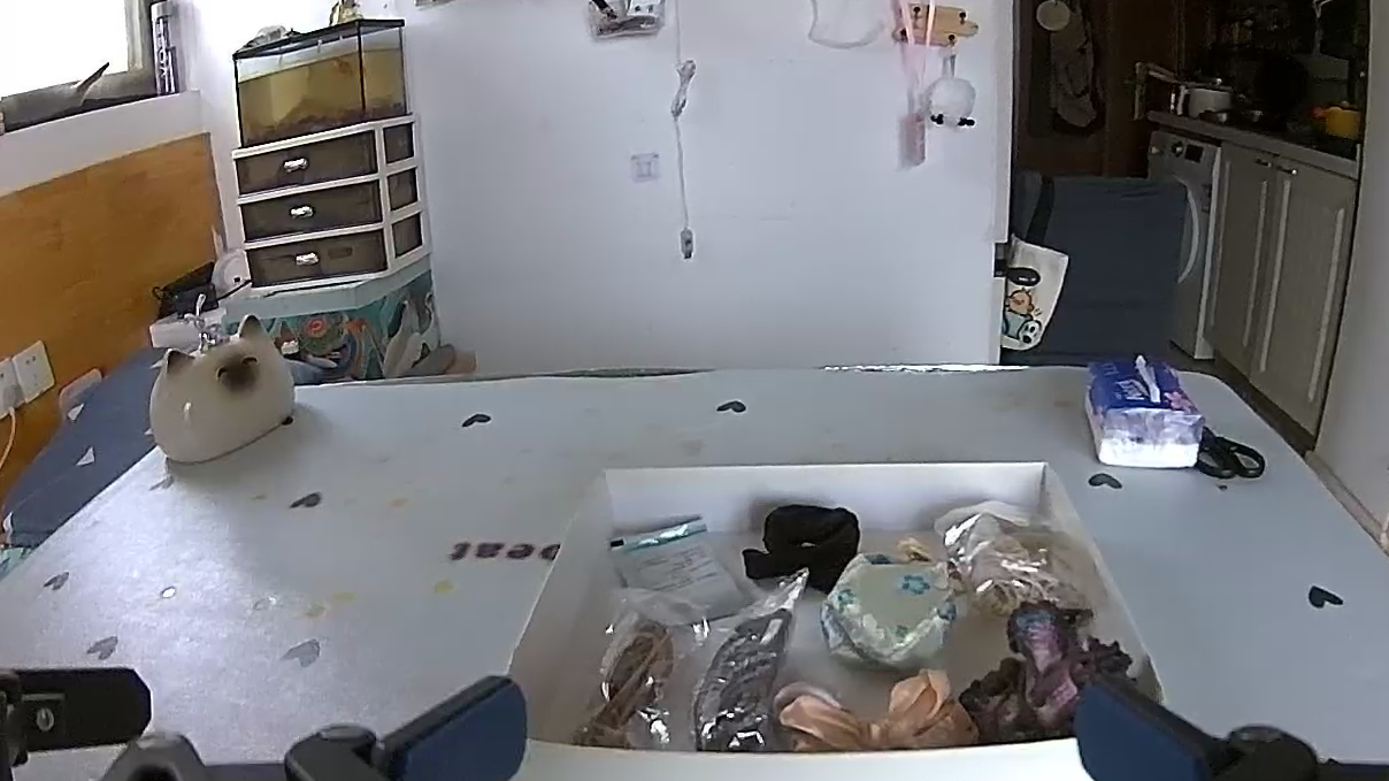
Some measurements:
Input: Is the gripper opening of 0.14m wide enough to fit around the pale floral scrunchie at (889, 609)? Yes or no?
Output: yes
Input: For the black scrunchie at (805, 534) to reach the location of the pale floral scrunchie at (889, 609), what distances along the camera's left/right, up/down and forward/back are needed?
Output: right by 0.045m, down by 0.033m and back by 0.094m
